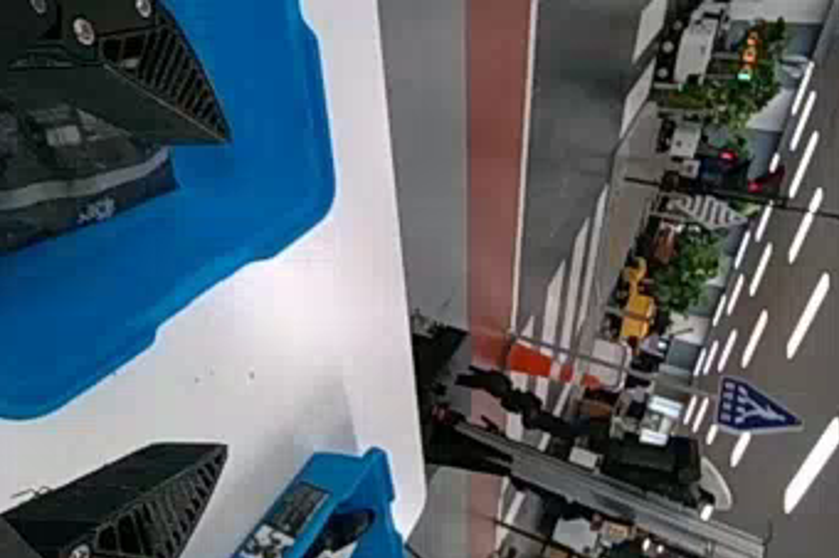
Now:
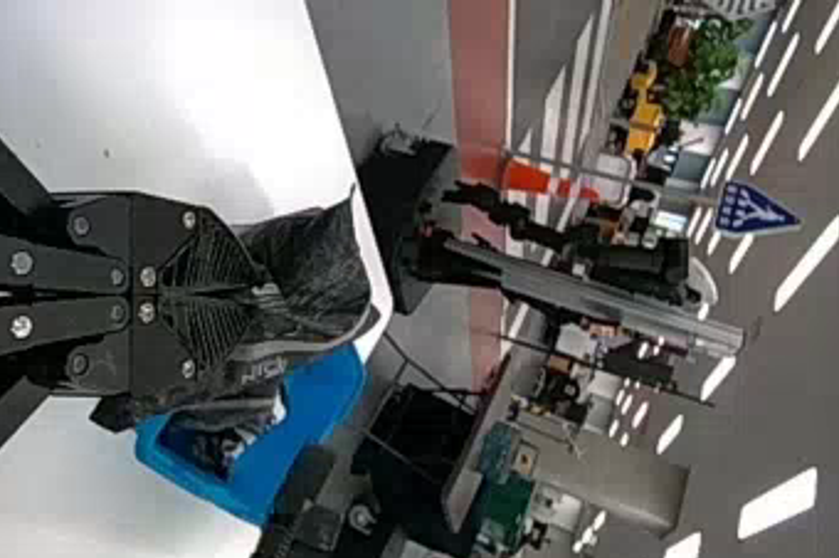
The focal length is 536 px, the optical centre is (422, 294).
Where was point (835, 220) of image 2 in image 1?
[834, 422]
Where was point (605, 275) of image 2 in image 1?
[616, 470]
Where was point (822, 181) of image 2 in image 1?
[815, 380]
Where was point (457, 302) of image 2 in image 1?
[458, 482]
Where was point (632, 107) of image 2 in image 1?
[625, 297]
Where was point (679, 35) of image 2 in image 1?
[664, 237]
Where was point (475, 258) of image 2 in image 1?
[485, 443]
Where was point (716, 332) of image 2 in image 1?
[736, 540]
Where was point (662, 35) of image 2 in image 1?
[649, 236]
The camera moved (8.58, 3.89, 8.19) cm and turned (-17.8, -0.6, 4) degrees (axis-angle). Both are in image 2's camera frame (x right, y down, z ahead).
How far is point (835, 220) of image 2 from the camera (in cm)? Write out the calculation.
Same point in image 1: (834, 422)
Lens distortion: small
Without the rotation = (834, 422) rotated by (17.8, 0.6, -4) degrees = (838, 225)
Shift in y = 225 − 220 = 5 px, too small to triangulate
Depth ≈ 475.6 cm
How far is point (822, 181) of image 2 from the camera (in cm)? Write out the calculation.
Same point in image 1: (815, 380)
Lens distortion: small
Without the rotation = (815, 380) rotated by (17.8, 0.6, -4) degrees = (826, 184)
Shift in x = 826 − 822 = 4 px, too small to triangulate
Depth ≈ 543.4 cm
